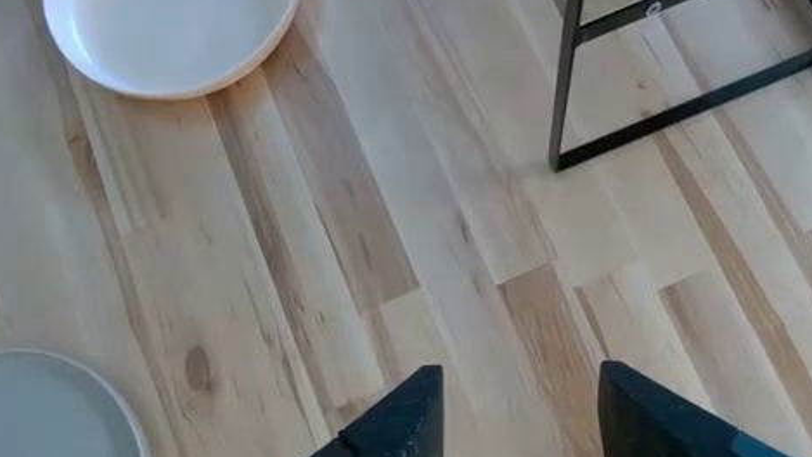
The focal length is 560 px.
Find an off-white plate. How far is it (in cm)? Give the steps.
Position in the image: (161, 38)
Opposite edges: (54, 38), (279, 38)
Size in pixels = 279 - 54 = 225 px
Actual size ≈ 16.2 cm
Depth = focal length * actual size / size in pixels = 560 * 16.2 / 225 = 40.3 cm
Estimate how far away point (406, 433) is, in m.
0.075
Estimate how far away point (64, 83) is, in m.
0.404
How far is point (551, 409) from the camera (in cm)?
34.6
